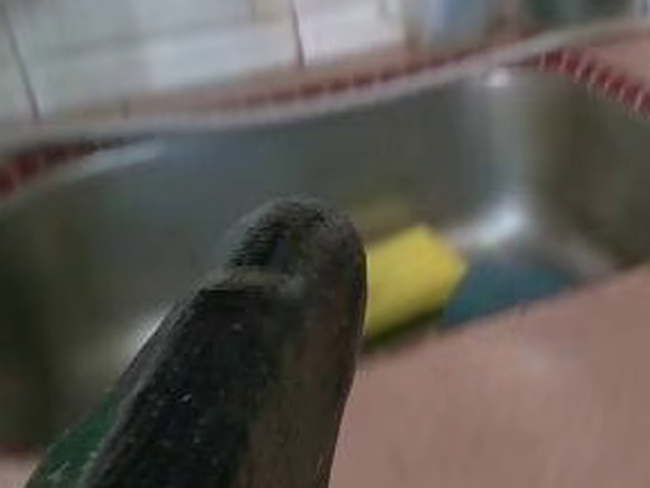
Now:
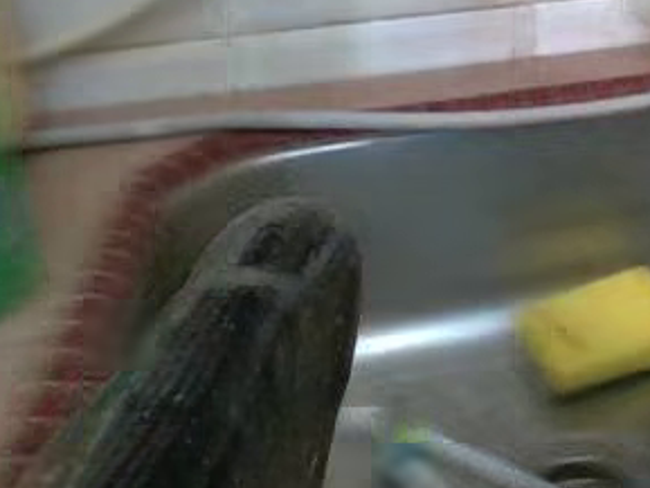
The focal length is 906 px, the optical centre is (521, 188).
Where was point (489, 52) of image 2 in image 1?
[267, 60]
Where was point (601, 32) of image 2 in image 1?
[360, 32]
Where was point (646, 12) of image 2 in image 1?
[396, 13]
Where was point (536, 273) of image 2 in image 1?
hidden
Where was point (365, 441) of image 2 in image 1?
hidden
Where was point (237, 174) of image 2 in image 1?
[51, 183]
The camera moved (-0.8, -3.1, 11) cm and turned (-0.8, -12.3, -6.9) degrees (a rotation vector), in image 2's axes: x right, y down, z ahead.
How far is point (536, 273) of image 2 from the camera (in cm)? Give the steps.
In image 1: hidden, so can't triangulate
Depth by eye ≈ 56.5 cm
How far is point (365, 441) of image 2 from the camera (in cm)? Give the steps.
In image 1: hidden, so can't triangulate
Depth by eye ≈ 50.6 cm
